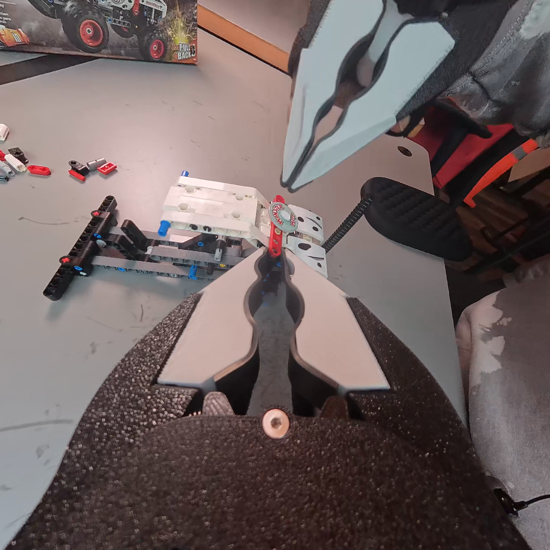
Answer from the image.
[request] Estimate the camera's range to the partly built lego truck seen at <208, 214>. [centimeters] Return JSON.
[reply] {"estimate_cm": 14.1}
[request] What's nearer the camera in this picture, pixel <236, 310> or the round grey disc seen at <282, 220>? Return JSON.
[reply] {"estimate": "pixel <236, 310>"}
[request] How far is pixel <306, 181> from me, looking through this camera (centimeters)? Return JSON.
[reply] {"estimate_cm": 13.7}
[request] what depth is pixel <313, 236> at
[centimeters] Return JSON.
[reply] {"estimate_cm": 17.4}
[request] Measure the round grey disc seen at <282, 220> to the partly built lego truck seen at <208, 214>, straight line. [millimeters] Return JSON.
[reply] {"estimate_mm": 46}
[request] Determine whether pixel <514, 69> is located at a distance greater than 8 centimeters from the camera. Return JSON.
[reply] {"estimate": true}
